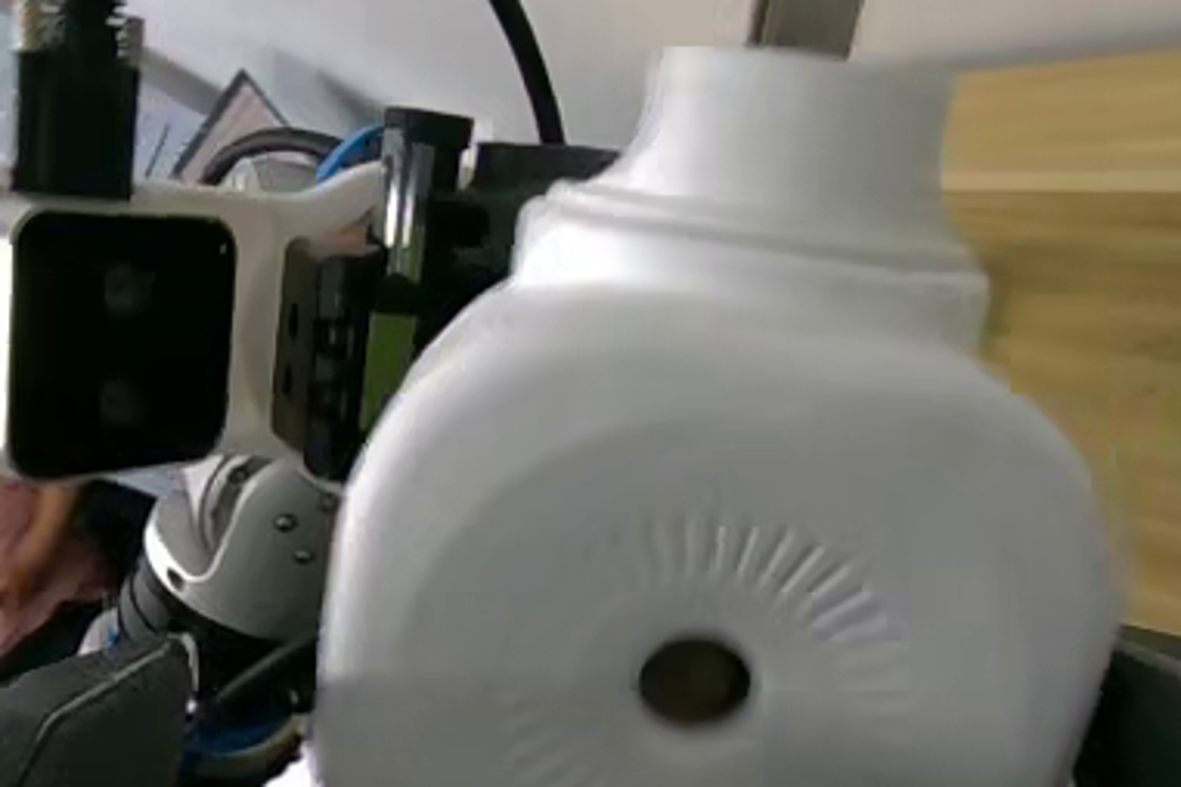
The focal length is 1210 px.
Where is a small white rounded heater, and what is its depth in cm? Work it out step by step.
Pixel: (717, 633)
Endpoints: (386, 418), (1108, 645)
Size in pixels = sqrt((1108 - 386)**2 + (645 - 418)**2) = 757 px
Real size ~ 5.2 cm
Distance from the camera = focal length * real size / size in pixels = 1210 * 5.2 / 757 = 8.3 cm
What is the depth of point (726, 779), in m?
0.086
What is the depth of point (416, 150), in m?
0.183
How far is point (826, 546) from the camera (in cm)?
8.0
